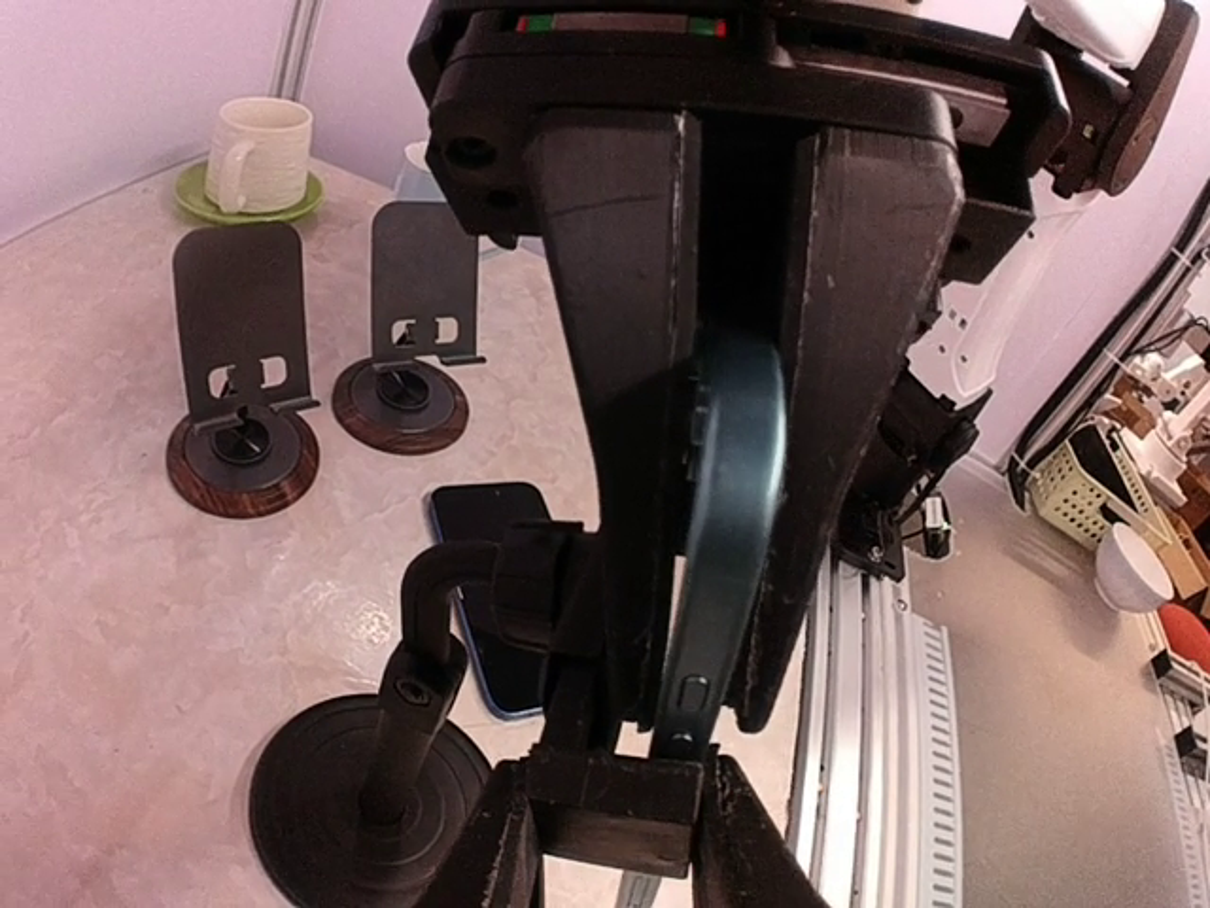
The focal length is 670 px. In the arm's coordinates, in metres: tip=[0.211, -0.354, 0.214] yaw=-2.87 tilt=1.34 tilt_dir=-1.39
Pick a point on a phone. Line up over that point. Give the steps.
Phone: pixel (467, 511)
Spot straight below the gripper: (615, 785)
Error right in the picture ≈ -0.013 m
Error up in the picture ≈ 0.235 m
Picture right, in the arm's axes = (cos(yaw), sin(yaw)) = (cos(-2.87), sin(-2.87)) = (-0.963, -0.268)
Picture up, in the arm's axes = (-sin(yaw), cos(yaw)) = (0.268, -0.963)
Move = error right × picture right + error up × picture up = -0.013 × (-0.963, -0.268) + 0.235 × (0.268, -0.963) = (0.075, -0.223) m
New position = tip + move = (0.211, -0.354) + (0.075, -0.223) = (0.286, -0.577) m
Length of the move = √(0.075² + (-0.223)²) = 0.235 m
Lined up before moving (within 0.02 m)? 0.235 ≥ 0.02, so no
